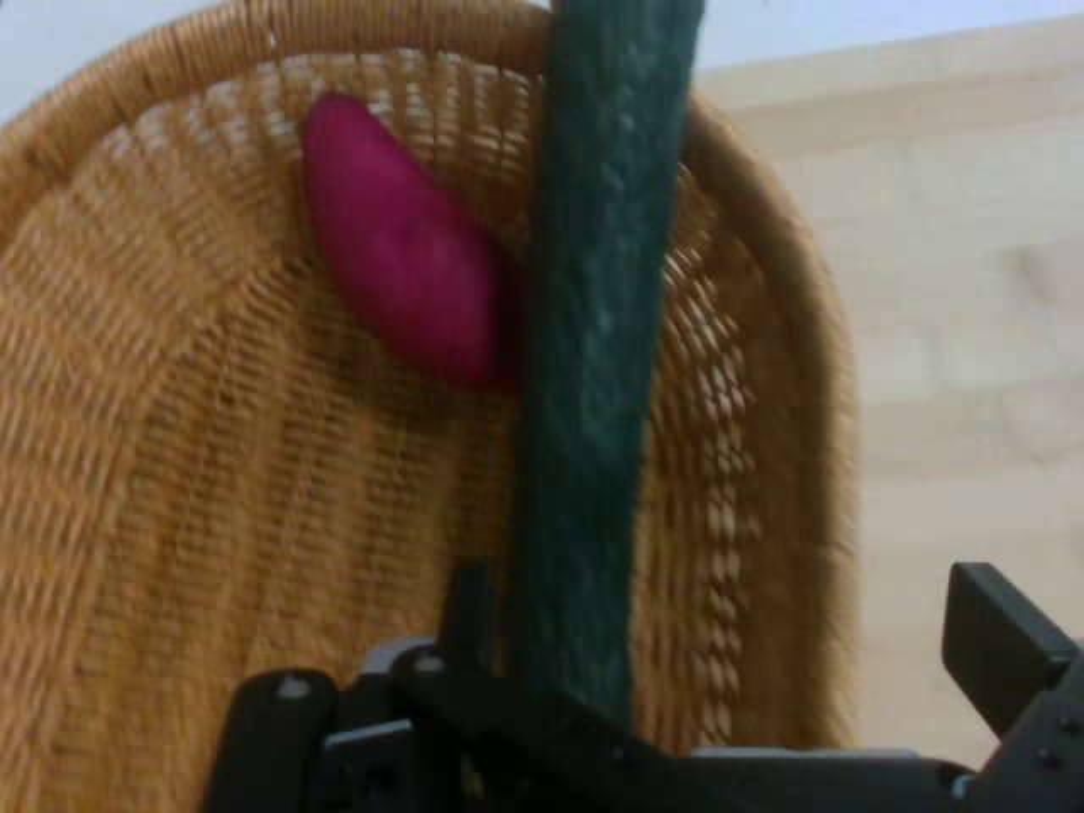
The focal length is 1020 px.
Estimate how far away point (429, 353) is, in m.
0.308
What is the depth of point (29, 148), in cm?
29.8
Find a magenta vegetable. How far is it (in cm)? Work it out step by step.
Position in the image: (409, 254)
Edges: (349, 308), (459, 206)
Size in the image = √((459 − 349)² + (308 − 206)²) = 150 px
Physical size ≈ 4.7 cm
Depth = focal length × physical size / size in the image = 1020 × 4.7 / 150 = 32.0 cm
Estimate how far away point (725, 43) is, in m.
0.391
